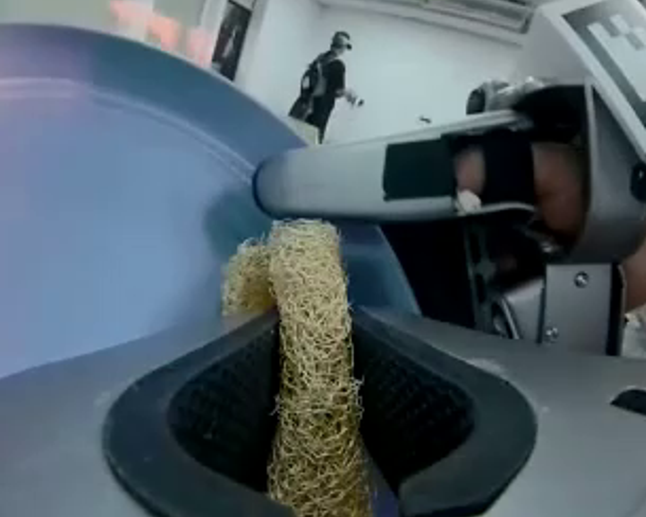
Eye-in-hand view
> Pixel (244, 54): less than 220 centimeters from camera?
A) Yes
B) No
B)
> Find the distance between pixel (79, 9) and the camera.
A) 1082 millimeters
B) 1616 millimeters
B)
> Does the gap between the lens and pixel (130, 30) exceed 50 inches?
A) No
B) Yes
B)
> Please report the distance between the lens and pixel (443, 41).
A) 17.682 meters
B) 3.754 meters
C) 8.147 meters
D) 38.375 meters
B)
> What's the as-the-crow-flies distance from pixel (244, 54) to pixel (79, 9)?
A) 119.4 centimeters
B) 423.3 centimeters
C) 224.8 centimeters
C)
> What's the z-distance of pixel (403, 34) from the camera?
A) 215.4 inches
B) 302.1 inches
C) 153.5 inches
C)
